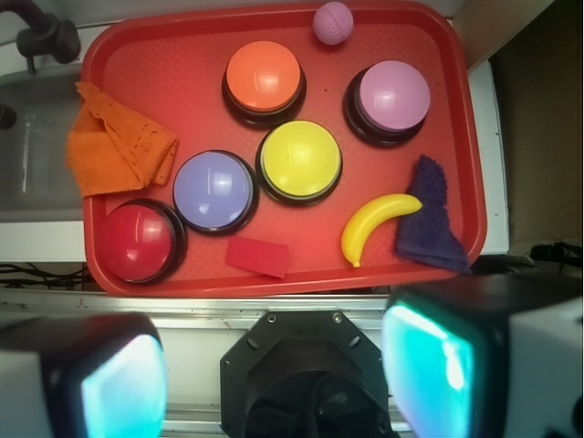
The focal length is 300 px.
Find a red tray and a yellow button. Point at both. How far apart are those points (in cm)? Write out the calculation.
Red tray: pixel (182, 78), depth ≈ 32.4 cm
Yellow button: pixel (301, 158), depth ≈ 28.0 cm
Gap in the image plane ≈ 16.1 cm
Depth gap = 32.4 - 28.0 = 4.4 cm
Straight-line distance = sqrt(gap in the image plane^2 + depth gap^2) = sqrt(16.1^2 + 4.4^2) = 16.7 cm
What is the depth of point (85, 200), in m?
0.299
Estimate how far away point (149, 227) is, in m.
0.271
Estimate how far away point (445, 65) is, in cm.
32.7
